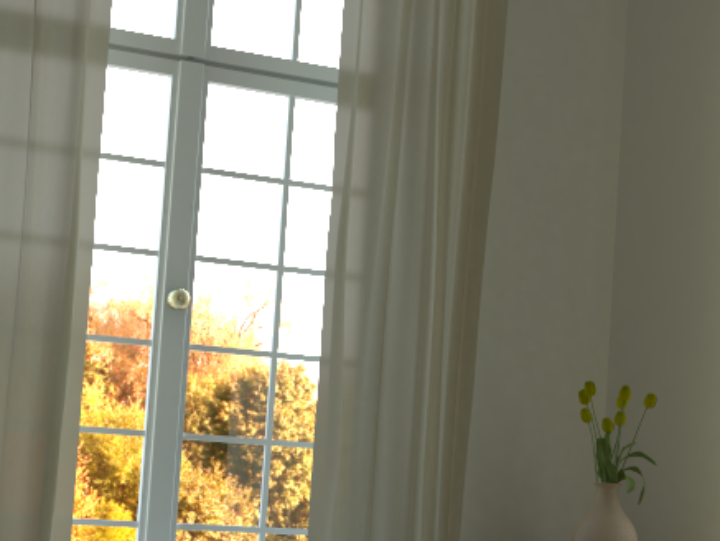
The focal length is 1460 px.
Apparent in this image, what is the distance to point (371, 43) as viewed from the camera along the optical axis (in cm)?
460

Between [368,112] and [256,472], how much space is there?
1.23m

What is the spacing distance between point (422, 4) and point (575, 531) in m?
1.71

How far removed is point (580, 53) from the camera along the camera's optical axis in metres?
5.03

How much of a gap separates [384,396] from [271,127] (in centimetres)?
106

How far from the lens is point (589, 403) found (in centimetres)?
490

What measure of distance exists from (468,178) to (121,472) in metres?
1.44

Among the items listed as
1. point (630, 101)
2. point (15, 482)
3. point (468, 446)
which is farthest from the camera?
point (630, 101)

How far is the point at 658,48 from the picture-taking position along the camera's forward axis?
5.04 m

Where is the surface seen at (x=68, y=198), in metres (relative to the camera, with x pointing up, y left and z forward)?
(0.19, 0.80, 4.13)

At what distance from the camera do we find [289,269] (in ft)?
16.1

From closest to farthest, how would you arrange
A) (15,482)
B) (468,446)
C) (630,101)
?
(15,482)
(468,446)
(630,101)

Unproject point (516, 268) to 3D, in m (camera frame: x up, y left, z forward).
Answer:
(0.01, -0.52, 4.86)

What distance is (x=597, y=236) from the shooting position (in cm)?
498

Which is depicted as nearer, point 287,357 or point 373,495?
point 373,495

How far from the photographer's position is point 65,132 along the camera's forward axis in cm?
417

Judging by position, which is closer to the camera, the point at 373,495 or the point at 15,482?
the point at 15,482

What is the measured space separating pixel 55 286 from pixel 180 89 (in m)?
1.00

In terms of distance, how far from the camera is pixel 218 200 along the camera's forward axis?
191 inches

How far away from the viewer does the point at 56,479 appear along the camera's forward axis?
4.01 m

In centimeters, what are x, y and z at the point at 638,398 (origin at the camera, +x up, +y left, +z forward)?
(-43, -94, 488)

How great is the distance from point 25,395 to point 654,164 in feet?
7.38
